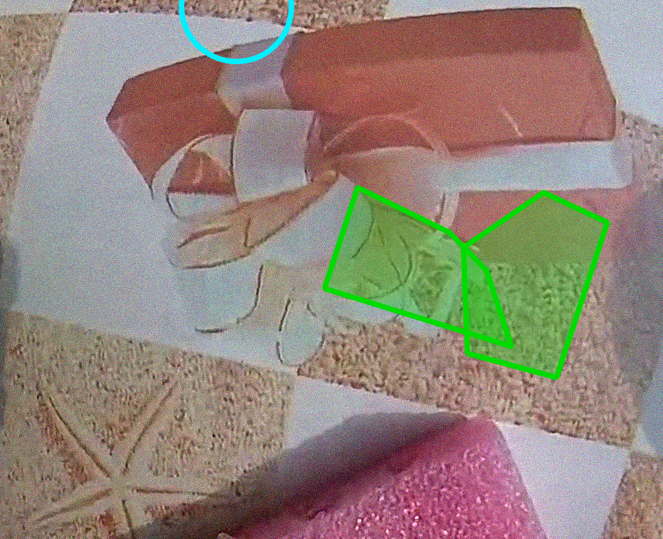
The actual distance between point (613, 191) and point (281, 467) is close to 8.0 cm.
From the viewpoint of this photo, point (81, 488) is 10.8 cm away.
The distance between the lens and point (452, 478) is 8.5 cm.
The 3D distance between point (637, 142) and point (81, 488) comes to 12.9 cm.
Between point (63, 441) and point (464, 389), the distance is 8.0 cm.
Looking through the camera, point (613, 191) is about 10.0 cm away.
